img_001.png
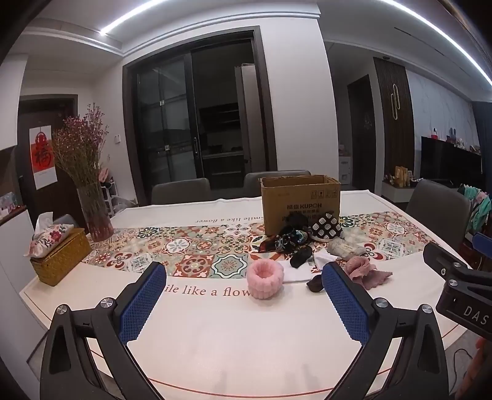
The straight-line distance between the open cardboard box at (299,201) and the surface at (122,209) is 1981 mm.
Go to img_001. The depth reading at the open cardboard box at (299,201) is 516 mm.
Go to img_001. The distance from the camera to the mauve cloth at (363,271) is 299 mm.
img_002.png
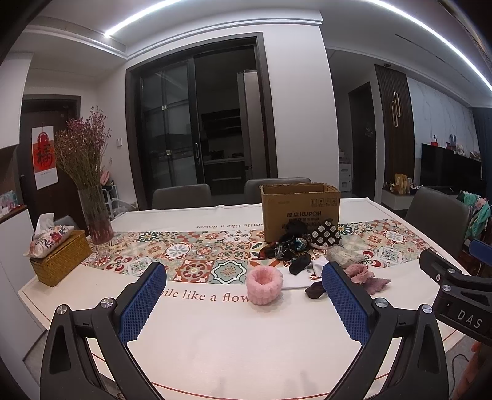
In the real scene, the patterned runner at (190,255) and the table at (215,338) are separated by 303 mm, point to point.
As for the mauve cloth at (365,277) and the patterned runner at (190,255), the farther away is the patterned runner.
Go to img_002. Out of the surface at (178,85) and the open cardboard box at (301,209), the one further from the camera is the surface at (178,85).
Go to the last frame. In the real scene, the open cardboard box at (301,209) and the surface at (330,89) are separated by 1520 mm, point to point.
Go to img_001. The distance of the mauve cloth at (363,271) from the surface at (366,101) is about 3331 mm.
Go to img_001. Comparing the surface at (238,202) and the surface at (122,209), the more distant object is the surface at (122,209).
